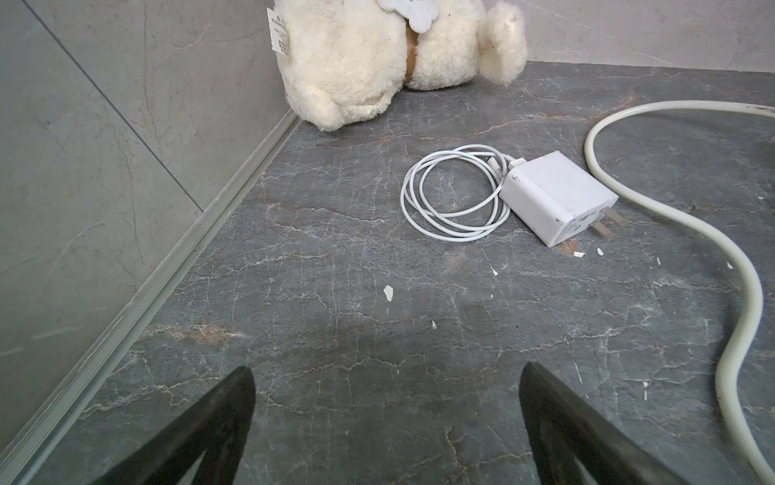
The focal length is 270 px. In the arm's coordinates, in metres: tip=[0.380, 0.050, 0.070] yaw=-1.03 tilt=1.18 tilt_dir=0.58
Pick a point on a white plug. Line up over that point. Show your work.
White plug: at (557, 197)
Where the gripper would land: (394, 416)
Offset right in the picture ≈ 0.109 m
Offset up in the picture ≈ 0.105 m
Picture right, in the arm's axes = (cos(yaw), sin(yaw)) = (cos(-1.03), sin(-1.03)) = (0.515, -0.857)
Picture up, in the arm's axes = (-sin(yaw), cos(yaw)) = (0.857, 0.515)
Move = offset right × picture right + offset up × picture up = 0.109 × (0.515, -0.857) + 0.105 × (0.857, 0.515) = (0.146, -0.039) m
Goal = tip + move = (0.380, 0.050) + (0.146, -0.039) = (0.526, 0.011) m
Length of the move = √(0.146² + (-0.039)²) = 0.151 m
Already lined up (within 0.02 m)? 0.151 ≥ 0.02, so no
